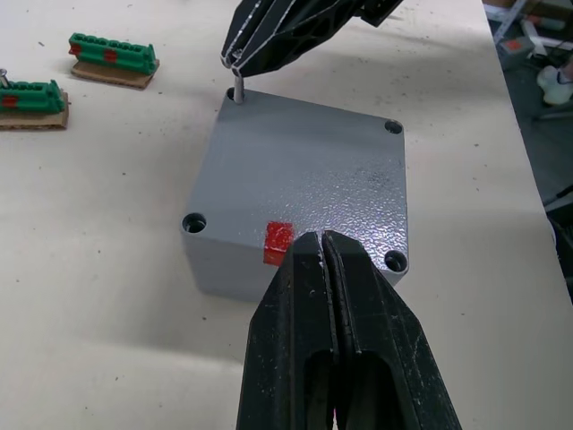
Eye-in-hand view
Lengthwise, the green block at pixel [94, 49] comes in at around 2 inches.
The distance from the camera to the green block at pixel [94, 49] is 8 inches.
